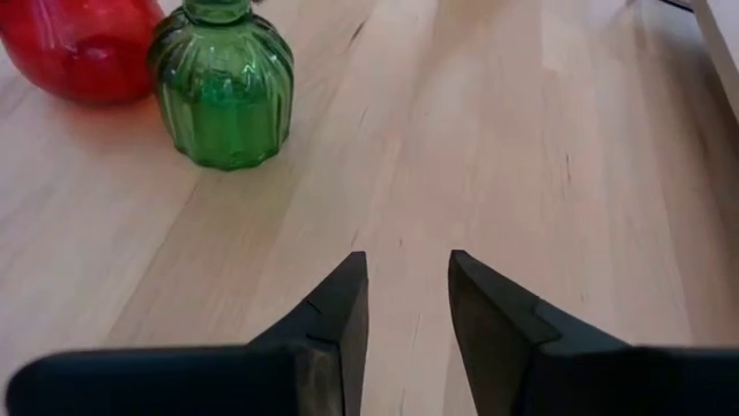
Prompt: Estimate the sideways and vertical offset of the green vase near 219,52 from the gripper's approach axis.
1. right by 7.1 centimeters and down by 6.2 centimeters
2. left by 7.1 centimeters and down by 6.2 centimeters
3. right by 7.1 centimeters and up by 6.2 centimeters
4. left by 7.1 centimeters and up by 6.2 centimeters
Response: 4

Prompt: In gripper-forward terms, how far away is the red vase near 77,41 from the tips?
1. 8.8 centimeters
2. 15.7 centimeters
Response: 1

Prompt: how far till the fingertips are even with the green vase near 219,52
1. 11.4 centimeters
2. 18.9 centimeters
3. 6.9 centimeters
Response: 3

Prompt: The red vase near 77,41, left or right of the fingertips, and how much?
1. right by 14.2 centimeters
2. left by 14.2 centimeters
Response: 2

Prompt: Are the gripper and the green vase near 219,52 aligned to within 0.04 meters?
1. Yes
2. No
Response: 2

